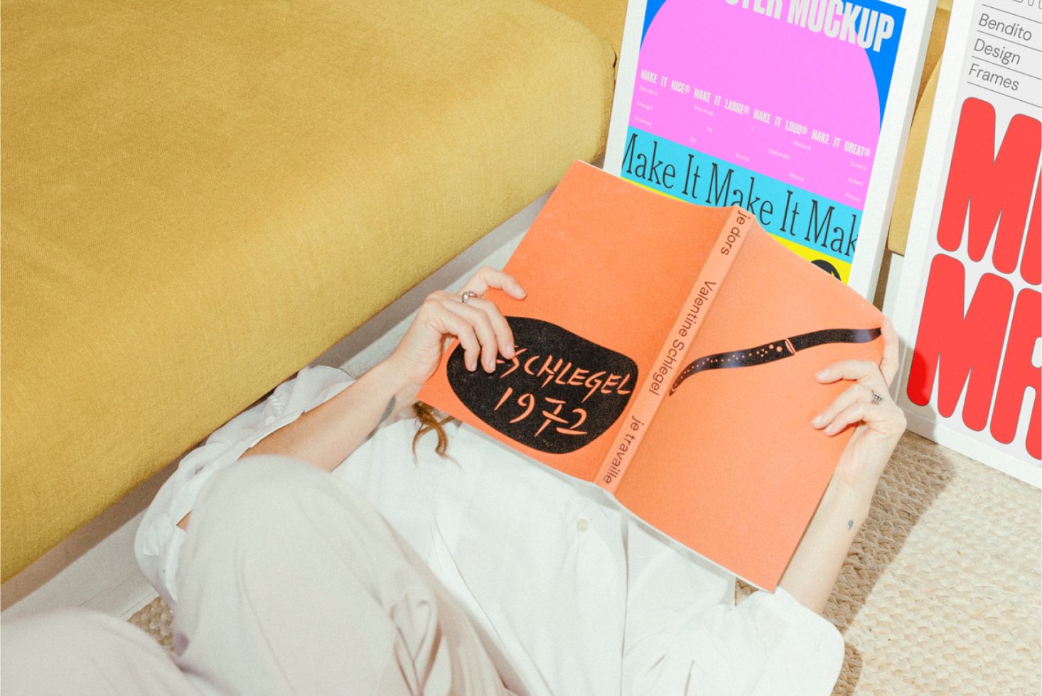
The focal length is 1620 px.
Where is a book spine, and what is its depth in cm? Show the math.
Pixel: (673, 350)
Edge pixels: (605, 488), (744, 211)
Size in the image = √((744 - 605)² + (488 - 211)²) = 310 px
True size ≈ 23.4 cm
Depth = focal length × true size / size in the image = 1620 × 23.4 / 310 = 122.3 cm
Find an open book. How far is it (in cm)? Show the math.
Pixel: (670, 366)
Edge pixels: (517, 250), (826, 484)
Size in the image = √((826 - 517)² + (484 - 250)²) = 388 px
True size ≈ 29.4 cm
Depth = focal length × true size / size in the image = 1620 × 29.4 / 388 = 122.8 cm
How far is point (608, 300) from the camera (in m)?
1.294
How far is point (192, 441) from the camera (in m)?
1.399
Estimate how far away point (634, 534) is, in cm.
133.2
